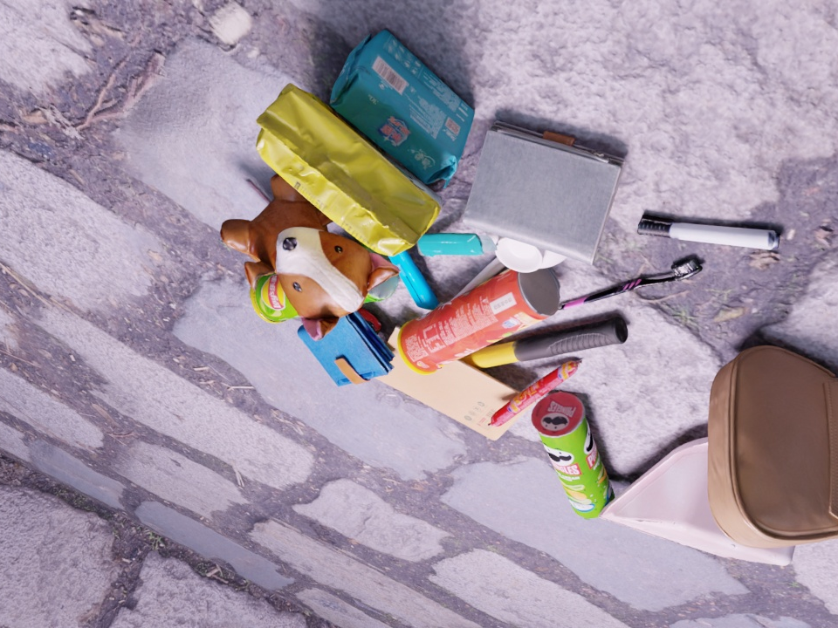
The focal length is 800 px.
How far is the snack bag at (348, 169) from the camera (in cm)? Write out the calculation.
Edges: (265, 109), (422, 236)
True span across the line of sight: about 18.3 cm
Apparent span = sqrt((422 - 265)^2 + (236 - 109)^2) = 202 px
Distance = focal length * true span / apparent span = 800 * 18.3 / 202 = 72.5 cm
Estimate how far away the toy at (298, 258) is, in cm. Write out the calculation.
Edges: (232, 219), (353, 312)
True span across the line of sight: about 16.9 cm
Apparent span = sqrt((353 - 232)^2 + (312 - 219)^2) = 153 px
Distance = focal length * true span / apparent span = 800 * 16.9 / 153 = 88.4 cm
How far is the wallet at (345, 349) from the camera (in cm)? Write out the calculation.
Edges: (298, 329), (392, 368)
True span across the line of sight: about 13.8 cm
Apparent span = sqrt((392 - 298)^2 + (368 - 329)^2) = 102 px
Distance = focal length * true span / apparent span = 800 * 13.8 / 102 = 108.2 cm
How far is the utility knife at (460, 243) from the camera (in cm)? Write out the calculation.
Edges: (416, 245), (495, 244)
True span across the line of sight: about 8.4 cm
Apparent span = sqrt((495 - 416)^2 + (245 - 244)^2) = 79 px
Distance = focal length * true span / apparent span = 800 * 8.4 / 79 = 85.1 cm
